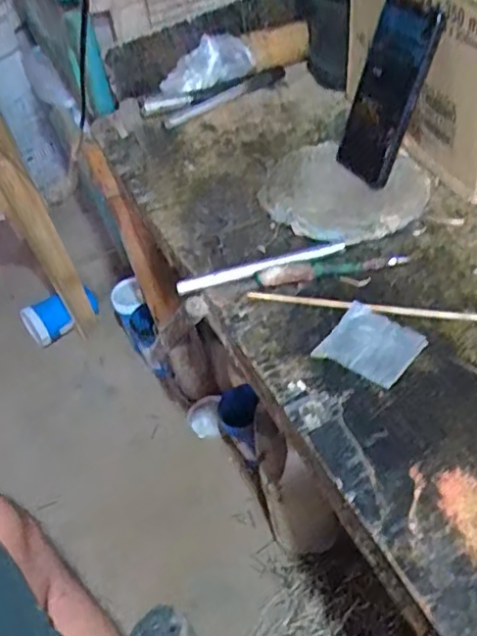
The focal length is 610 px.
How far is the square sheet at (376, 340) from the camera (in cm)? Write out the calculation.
Edge pixels: (310, 356), (427, 341)
True size: about 9.7 cm
Size in the image = sqrt((427 - 310)^2 + (356 - 341)^2) = 118 px
Distance = focal length * true size / size in the image = 610 * 9.7 / 118 = 50.1 cm
